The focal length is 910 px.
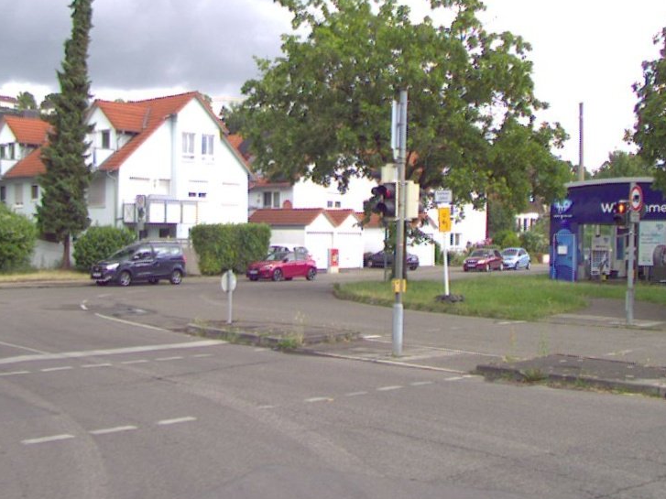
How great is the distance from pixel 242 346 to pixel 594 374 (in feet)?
19.5

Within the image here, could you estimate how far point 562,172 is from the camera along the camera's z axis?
109 feet

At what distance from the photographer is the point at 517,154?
95.3ft

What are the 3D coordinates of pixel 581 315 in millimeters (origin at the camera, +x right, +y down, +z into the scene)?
(5891, 1530, 22576)

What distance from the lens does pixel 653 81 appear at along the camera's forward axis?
77.7ft

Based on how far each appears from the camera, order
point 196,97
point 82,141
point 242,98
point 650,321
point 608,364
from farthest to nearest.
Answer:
point 196,97
point 82,141
point 242,98
point 650,321
point 608,364

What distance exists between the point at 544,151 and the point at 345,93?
710 cm

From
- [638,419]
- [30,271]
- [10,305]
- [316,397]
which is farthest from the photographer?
[30,271]

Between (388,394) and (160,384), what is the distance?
2788 mm

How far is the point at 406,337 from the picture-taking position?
56.7 feet

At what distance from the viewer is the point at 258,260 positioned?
43.9 meters

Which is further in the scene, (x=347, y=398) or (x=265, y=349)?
(x=265, y=349)

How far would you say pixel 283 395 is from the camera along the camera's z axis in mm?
10350

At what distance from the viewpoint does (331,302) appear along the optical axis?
26.1 metres

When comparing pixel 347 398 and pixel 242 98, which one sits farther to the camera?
pixel 242 98

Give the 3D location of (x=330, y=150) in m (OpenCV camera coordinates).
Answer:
(-0.15, -3.06, 29.30)

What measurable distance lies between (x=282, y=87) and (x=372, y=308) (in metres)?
7.53

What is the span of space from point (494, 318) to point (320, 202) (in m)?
45.6

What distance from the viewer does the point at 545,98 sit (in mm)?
32616

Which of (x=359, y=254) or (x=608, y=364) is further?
(x=359, y=254)

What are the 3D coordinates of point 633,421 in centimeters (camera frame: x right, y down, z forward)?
(289, 162, 920)

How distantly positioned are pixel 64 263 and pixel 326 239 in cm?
2101

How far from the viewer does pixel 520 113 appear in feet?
112
